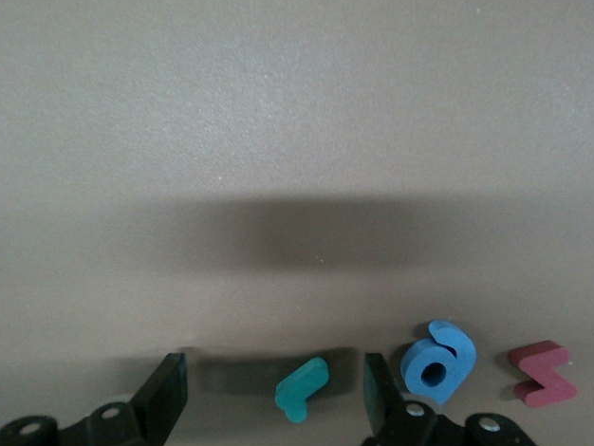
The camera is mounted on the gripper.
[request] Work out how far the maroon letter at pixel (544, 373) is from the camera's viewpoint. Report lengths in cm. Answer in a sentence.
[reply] The maroon letter at pixel (544, 373) has a depth from the camera of 15.1 cm.
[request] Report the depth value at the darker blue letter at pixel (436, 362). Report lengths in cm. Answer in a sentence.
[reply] From where the picture was taken, the darker blue letter at pixel (436, 362) is about 15.1 cm away.
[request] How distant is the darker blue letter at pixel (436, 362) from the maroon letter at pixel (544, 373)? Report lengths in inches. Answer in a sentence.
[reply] The Euclidean distance from the maroon letter at pixel (544, 373) to the darker blue letter at pixel (436, 362) measures 1.8 in.
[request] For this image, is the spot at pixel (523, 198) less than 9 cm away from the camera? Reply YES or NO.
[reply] NO.
